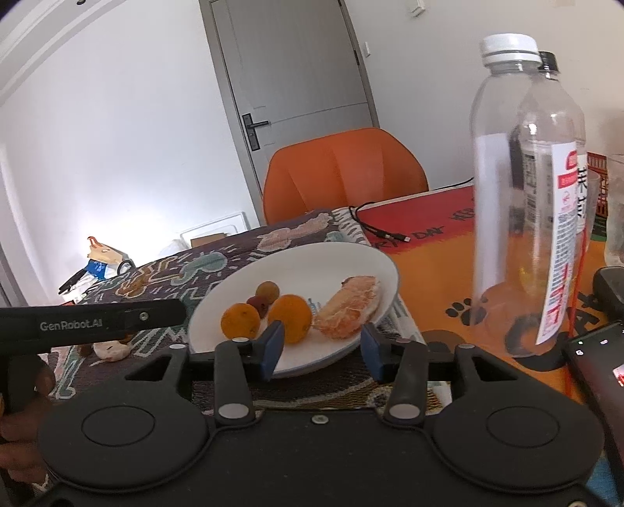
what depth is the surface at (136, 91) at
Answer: 138.9 cm
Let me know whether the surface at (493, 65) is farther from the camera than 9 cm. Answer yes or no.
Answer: Yes
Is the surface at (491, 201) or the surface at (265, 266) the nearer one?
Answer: The surface at (491, 201)
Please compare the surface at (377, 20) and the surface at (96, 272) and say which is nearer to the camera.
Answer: The surface at (377, 20)
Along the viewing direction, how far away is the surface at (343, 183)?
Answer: 86.8 cm
